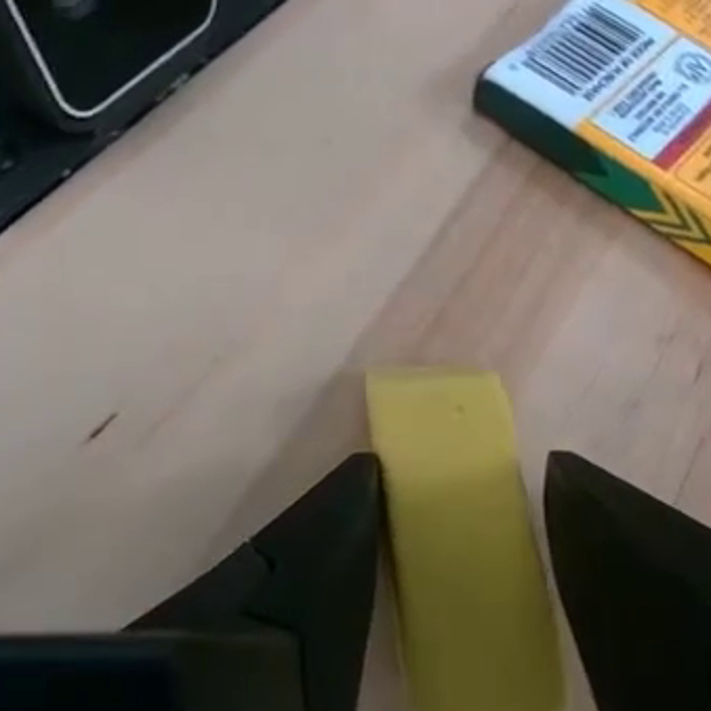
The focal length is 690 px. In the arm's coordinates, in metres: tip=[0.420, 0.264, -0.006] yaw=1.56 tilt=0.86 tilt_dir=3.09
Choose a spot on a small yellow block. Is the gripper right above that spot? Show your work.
Small yellow block: pixel (465, 552)
Spot straight below the gripper: (475, 488)
Offset right in the picture ≈ -0.003 m
Offset up in the picture ≈ -0.011 m
Picture right, in the arm's axes = (cos(yaw), sin(yaw)) = (cos(1.56), sin(1.56)) = (0.011, 1.000)
Picture up, in the arm's axes = (-sin(yaw), cos(yaw)) = (-1.000, 0.011)
Move = offset right × picture right + offset up × picture up = -0.003 × (0.011, 1.000) + (-0.011) × (-1.000, 0.011) = (0.011, -0.003) m
Target = tip + move = (0.420, 0.264) + (0.011, -0.003) = (0.431, 0.261) m
Length of the move = √(0.011² + (-0.003)²) = 0.011 m
Lined up (within 0.02 m)? 0.011 < 0.02, so yes
